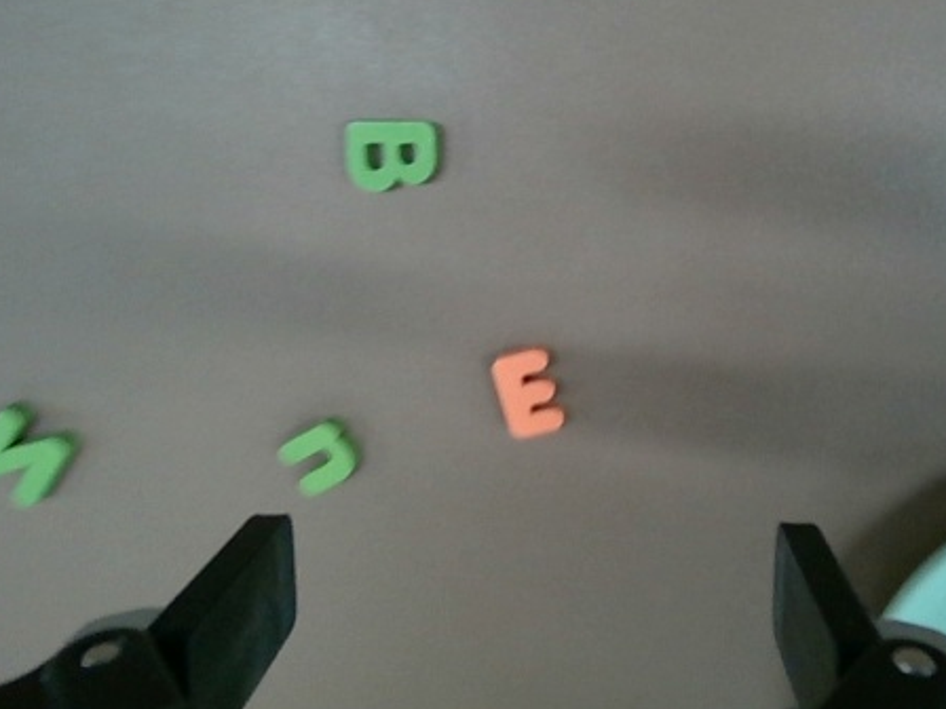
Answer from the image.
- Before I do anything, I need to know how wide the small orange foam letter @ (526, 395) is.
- 0.021 metres
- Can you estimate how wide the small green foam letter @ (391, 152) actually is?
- 0.023 metres
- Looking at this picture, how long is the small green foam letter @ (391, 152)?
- 0.033 metres
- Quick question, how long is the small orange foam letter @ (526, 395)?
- 0.034 metres
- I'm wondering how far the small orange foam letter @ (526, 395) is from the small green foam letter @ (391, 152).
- 0.101 metres
